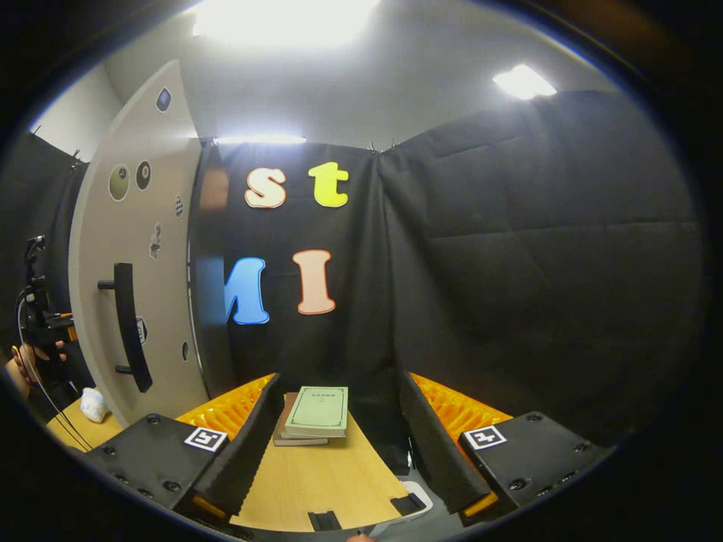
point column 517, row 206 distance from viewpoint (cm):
56
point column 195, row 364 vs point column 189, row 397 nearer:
point column 189, row 397
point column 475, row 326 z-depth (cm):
64
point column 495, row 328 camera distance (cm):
59
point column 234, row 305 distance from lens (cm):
81
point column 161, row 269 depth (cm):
27
